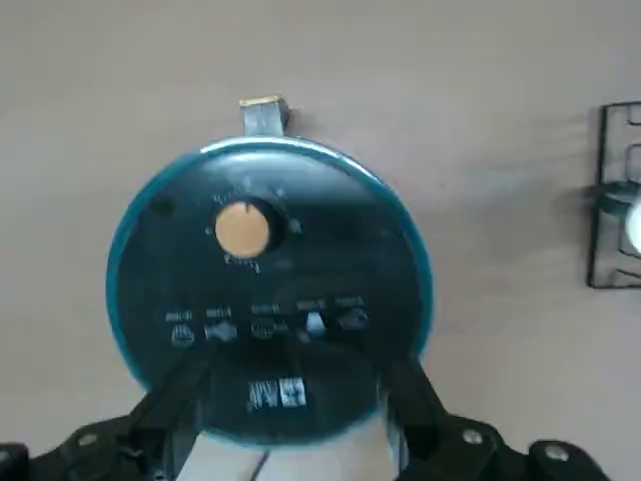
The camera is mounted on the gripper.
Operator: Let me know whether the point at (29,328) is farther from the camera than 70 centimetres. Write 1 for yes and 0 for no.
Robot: 0
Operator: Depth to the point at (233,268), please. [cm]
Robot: 23.8 centimetres.
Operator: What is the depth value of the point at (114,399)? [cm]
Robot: 55.9 centimetres.
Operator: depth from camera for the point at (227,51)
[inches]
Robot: 18.3 inches.
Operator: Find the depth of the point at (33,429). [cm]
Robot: 57.2 centimetres.
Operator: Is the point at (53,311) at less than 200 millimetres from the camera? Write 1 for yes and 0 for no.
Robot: 0
